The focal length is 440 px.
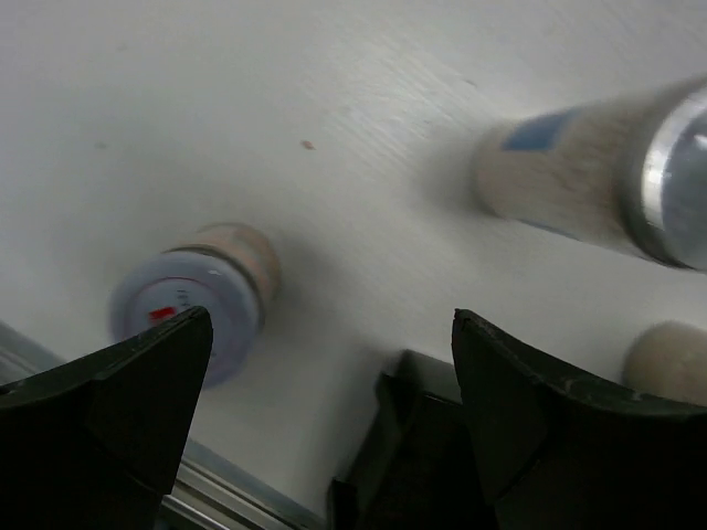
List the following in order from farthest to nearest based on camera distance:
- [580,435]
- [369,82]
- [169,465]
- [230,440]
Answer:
[230,440]
[369,82]
[169,465]
[580,435]

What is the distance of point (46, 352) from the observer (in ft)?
0.910

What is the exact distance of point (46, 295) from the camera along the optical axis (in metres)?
0.268

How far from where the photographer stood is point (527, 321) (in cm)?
28.7

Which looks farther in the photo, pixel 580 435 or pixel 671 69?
pixel 671 69

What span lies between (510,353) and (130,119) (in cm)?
24.3

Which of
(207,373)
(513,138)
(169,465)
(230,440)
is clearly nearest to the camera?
(169,465)

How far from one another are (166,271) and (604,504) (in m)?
0.157

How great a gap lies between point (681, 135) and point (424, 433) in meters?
0.162

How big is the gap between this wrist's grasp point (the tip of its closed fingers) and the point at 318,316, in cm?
13.1

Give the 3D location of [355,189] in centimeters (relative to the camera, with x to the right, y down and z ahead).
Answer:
(0.6, -4.8, 26.2)

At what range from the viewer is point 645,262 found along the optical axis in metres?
0.281

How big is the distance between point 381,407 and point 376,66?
0.201m

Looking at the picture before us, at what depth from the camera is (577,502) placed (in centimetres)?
7.0

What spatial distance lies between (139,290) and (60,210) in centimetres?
13.0

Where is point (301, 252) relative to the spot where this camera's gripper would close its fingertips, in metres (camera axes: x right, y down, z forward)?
(-0.022, -0.027, 0.120)

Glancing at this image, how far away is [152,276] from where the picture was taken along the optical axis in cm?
17.2

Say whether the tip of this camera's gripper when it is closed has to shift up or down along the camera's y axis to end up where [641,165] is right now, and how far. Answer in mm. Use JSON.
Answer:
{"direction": "up", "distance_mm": 47}

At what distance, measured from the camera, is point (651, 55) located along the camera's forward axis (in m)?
0.251

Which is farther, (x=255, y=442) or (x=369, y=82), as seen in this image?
(x=255, y=442)

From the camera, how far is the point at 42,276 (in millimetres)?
266

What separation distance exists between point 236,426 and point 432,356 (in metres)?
0.141

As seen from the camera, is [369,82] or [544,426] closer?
[544,426]

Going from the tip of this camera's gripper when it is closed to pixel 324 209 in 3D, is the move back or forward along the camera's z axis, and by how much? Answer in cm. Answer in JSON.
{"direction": "forward", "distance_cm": 11.5}

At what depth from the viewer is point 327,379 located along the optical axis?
11.42 inches

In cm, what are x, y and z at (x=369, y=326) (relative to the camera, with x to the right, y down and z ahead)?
(1.6, 3.7, 28.3)

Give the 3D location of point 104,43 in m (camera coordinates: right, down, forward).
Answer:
(-0.133, -0.125, 0.238)
